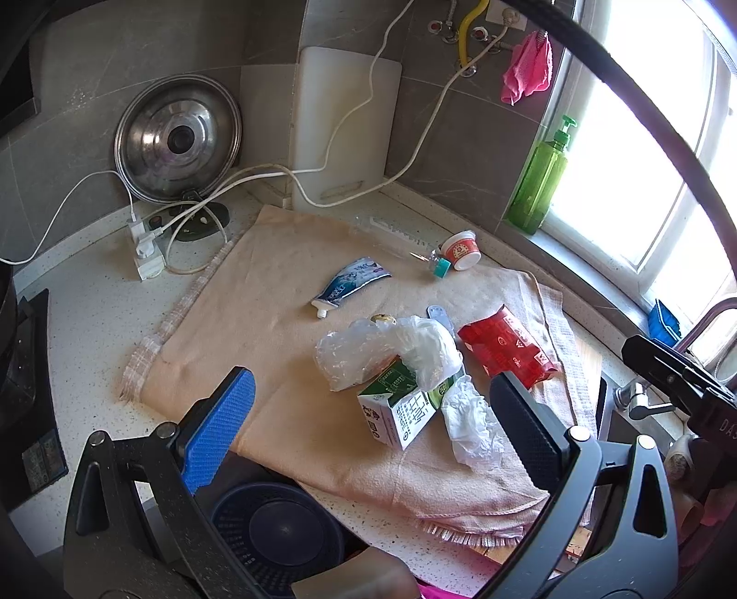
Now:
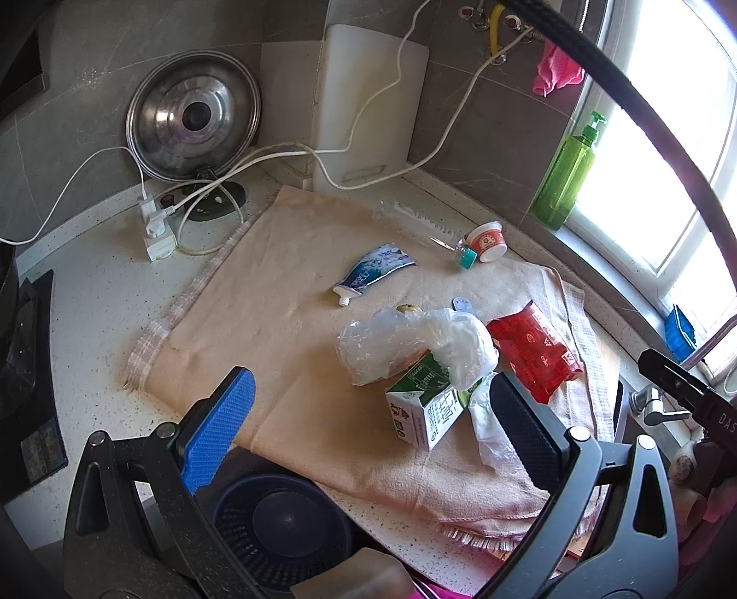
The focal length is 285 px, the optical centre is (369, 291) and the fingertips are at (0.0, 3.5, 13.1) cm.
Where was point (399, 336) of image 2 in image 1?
[370, 344]
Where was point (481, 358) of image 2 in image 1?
[443, 360]
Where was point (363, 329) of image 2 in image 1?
[338, 339]
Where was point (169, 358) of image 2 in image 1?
[161, 370]
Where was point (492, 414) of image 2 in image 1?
[466, 415]
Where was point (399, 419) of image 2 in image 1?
[372, 421]
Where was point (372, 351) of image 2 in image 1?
[346, 358]
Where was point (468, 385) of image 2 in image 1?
[433, 387]
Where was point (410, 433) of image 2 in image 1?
[383, 433]
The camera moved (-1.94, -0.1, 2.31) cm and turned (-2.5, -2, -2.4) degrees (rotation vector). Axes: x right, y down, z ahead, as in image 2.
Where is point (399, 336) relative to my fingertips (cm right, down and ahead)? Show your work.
Match in image 1: (370, 344)
Lens distortion: small
Corrected for the turn = (370, 344) rotated by (2.5, 2, 2.4) degrees = (378, 331)
Disparity in x = 378 - 399 = -21 px
Pixels from centre = 378 - 369 = 9 px
Depth = (focal length * move right - pixels from centre * move ahead) / disparity = (285 * (-1.94) - 9 * 2.31) / (-21) = (-552.9 - 20.79) / (-21) = -573.69 / (-21) = 27.3 cm
Right of the camera = (x - centre x) * depth / focal length = (399 - 369) * 27.3 / 285 = 2.9 cm
Down from the camera = (y - centre y) * depth / focal length = (336 - 291) * 27.3 / 285 = 4.3 cm
Offset = (right, down, depth) - fingertips = (2.9, 4.3, 27.3) - (0.0, 3.5, 13.1) = (2.9, 0.8, 14.2) cm
If I closed now, would that point be between the fingertips? no
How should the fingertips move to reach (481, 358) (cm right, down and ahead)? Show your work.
Match in image 1: (443, 360)
Lens distortion: too large to triangulate
Depth by eye: about 21.4 cm
Right of the camera: about 9.0 cm
Down from the camera: about 5.4 cm
Offset = (right, down, depth) - fingertips = (9.0, 5.4, 21.4) - (0.0, 3.5, 13.1) = (9.0, 1.9, 8.3) cm
If I closed now, would that point be between the fingertips? no
